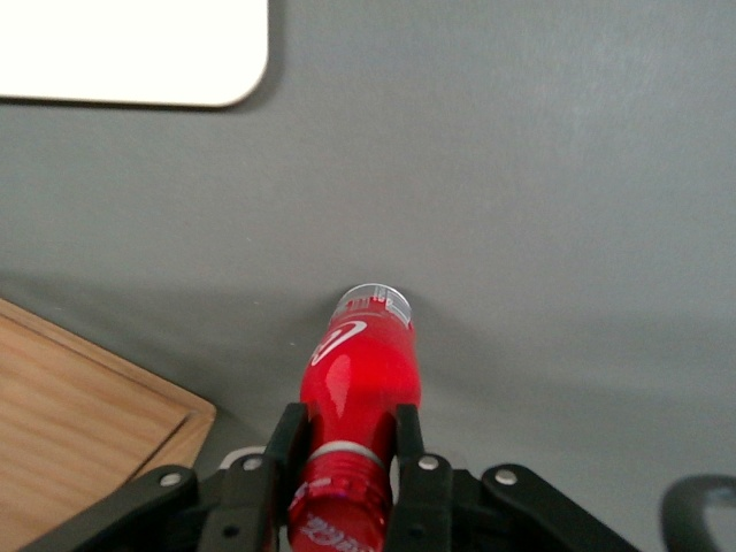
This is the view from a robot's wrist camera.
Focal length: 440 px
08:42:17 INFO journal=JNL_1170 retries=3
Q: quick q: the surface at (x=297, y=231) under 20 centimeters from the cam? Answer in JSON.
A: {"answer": false}
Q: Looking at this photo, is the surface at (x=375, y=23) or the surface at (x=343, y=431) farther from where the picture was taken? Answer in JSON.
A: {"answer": "surface at (x=375, y=23)"}
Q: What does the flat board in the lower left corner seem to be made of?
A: Light-coloured wood
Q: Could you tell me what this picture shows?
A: A black gripper is holding a red bottle over a grey surface, with part of a wooden board at the lower left and a white object with a rounded corner at the top left.
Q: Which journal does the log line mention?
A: JNL_1170
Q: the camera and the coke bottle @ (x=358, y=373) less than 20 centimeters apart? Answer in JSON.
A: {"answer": true}
